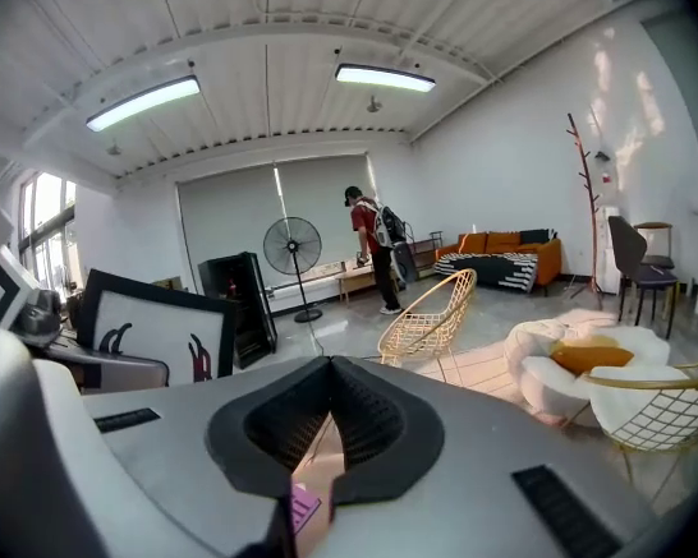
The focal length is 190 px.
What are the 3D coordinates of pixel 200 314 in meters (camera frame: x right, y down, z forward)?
(-0.138, 0.036, 0.150)

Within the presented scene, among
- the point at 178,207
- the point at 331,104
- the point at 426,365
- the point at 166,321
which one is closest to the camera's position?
the point at 166,321

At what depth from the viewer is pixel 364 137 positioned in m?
3.004

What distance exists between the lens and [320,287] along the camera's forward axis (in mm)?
3177

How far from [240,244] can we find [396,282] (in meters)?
2.665

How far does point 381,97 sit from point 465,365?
130.51 inches

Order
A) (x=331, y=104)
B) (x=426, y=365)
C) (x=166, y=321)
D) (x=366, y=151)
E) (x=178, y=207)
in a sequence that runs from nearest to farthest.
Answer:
(x=166, y=321)
(x=426, y=365)
(x=331, y=104)
(x=178, y=207)
(x=366, y=151)

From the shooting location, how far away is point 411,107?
2405 mm

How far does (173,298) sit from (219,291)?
171.0 cm

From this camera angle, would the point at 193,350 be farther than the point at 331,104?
No

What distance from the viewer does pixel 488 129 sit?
77.39 inches

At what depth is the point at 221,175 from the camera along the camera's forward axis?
8.431ft

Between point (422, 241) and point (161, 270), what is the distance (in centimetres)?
473.9

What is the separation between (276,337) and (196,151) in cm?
316.5

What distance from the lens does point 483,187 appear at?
2448 mm

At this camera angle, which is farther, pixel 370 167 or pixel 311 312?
pixel 370 167

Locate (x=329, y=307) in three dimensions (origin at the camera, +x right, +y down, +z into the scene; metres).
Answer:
(-0.310, 0.449, 3.031)

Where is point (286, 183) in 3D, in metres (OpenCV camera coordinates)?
(-1.057, -1.656, 2.965)

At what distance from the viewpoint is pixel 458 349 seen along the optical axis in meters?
1.385

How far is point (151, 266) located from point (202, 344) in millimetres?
3738

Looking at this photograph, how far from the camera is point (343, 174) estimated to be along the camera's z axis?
10.621ft

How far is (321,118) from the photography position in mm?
2348

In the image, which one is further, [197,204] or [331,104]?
[197,204]
